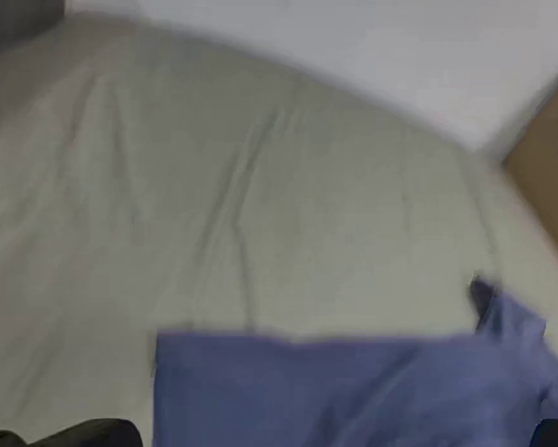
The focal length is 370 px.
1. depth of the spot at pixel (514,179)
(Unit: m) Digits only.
1.101
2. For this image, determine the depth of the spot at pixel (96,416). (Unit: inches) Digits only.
9.6
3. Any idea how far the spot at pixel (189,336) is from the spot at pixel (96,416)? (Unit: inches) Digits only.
4.5
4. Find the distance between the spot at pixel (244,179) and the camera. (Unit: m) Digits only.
0.525
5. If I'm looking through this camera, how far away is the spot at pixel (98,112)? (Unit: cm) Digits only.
52.7
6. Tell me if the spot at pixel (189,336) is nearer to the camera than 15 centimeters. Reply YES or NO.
NO
